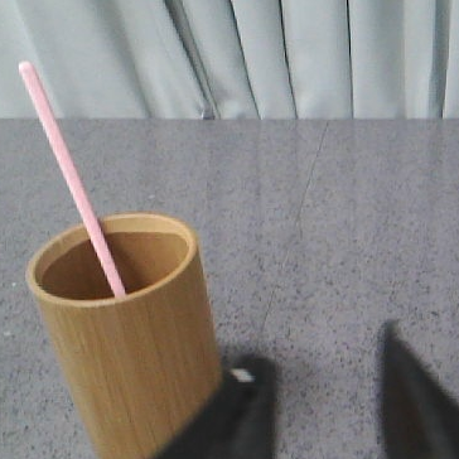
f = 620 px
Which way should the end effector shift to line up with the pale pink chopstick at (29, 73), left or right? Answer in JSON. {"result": "left"}
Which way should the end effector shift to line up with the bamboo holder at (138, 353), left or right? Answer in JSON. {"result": "left"}
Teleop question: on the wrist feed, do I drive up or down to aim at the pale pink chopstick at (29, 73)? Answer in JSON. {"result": "up"}
